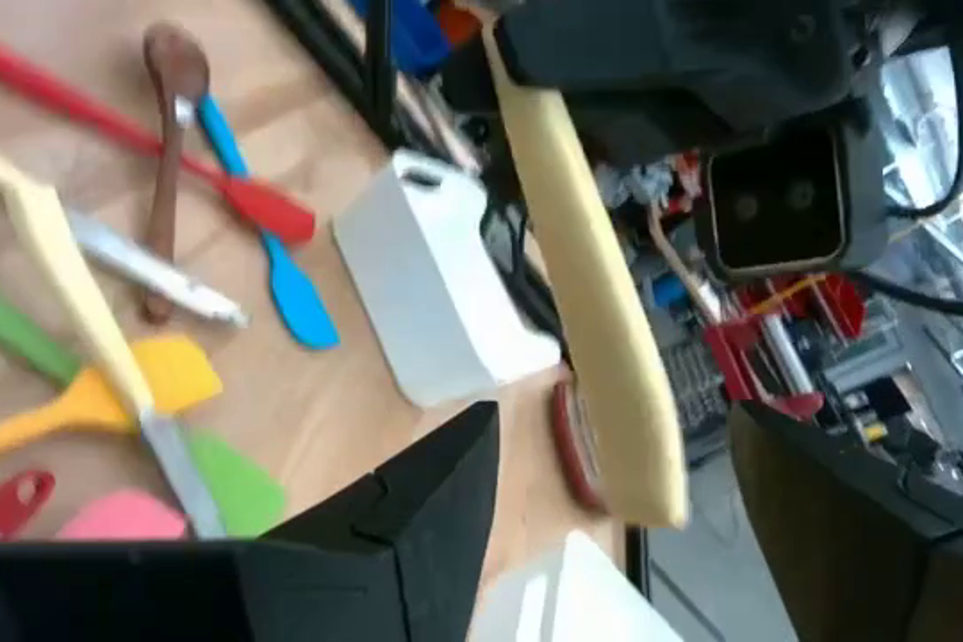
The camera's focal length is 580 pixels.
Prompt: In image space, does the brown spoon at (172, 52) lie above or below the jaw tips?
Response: above

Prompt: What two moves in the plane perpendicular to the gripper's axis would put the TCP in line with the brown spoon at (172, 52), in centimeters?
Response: 26.6 left / 9.2 up

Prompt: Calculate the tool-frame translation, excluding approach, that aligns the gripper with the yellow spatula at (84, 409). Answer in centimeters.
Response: 21.9 left / 6.7 down

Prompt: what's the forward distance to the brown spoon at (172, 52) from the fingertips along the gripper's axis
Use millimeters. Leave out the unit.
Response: 322

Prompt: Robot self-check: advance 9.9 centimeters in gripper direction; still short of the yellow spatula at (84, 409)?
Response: yes

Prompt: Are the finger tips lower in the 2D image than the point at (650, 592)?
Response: no

